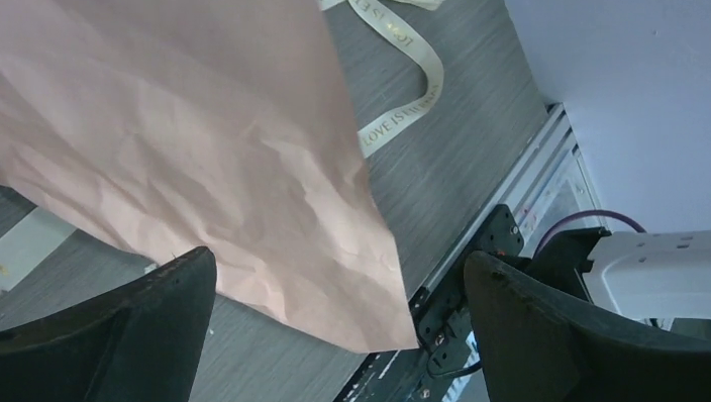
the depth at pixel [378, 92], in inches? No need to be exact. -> The depth is 16 in.
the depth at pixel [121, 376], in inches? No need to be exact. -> The depth is 3 in.
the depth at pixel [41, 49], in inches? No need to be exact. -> The depth is 10 in.
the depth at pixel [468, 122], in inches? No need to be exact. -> The depth is 20 in.
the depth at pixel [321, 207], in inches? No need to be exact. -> The depth is 12 in.
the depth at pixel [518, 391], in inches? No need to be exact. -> The depth is 4 in.
